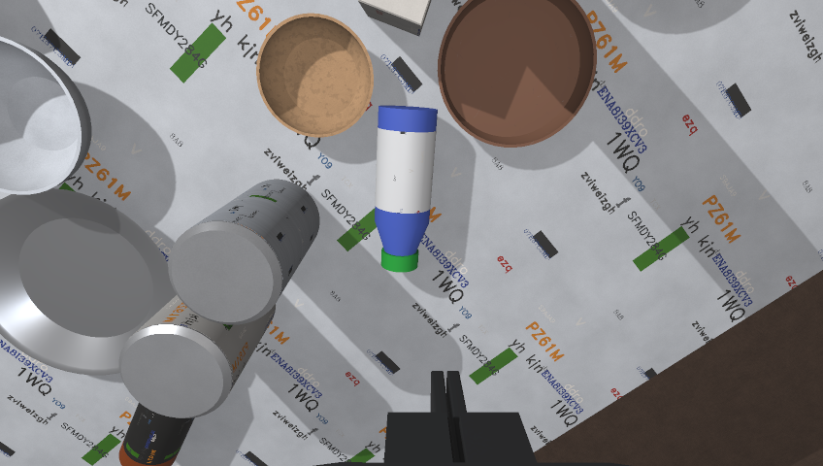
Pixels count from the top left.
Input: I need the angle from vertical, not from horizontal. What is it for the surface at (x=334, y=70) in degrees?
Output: Approx. 90°
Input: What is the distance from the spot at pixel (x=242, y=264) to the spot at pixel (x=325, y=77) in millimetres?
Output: Approx. 161 millimetres
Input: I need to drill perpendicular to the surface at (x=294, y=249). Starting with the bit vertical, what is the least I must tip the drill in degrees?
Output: Approx. 90°
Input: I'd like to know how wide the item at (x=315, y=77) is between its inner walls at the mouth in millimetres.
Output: Approx. 78 millimetres
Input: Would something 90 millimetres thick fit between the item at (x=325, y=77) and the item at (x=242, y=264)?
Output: No
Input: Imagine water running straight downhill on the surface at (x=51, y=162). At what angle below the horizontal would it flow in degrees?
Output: Approx. 44°
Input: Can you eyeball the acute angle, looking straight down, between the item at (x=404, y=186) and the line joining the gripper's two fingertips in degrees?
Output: Approx. 87°
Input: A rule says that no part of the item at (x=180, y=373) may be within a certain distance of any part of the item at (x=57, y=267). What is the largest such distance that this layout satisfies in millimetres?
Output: Approx. 4 millimetres
